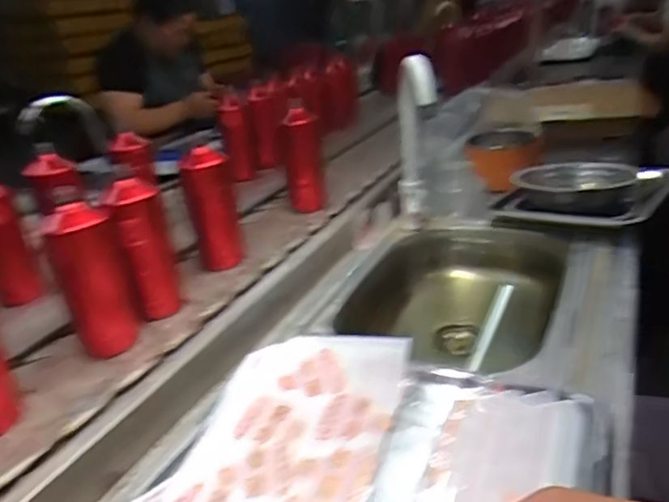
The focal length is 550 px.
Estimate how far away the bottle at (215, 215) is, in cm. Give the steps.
Opposite edges: (200, 145), (223, 270)
Physical size: about 20.3 cm
Size in pixels = sqrt((223 - 200)^2 + (270 - 145)^2) = 127 px
Depth = focal length * physical size / size in pixels = 550 * 20.3 / 127 = 87.9 cm
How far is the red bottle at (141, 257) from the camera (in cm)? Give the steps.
Opposite edges: (122, 178), (174, 314)
Physical size: about 20.0 cm
Size in pixels = sqrt((174 - 122)^2 + (314 - 178)^2) = 146 px
Depth = focal length * physical size / size in pixels = 550 * 20.0 / 146 = 75.3 cm
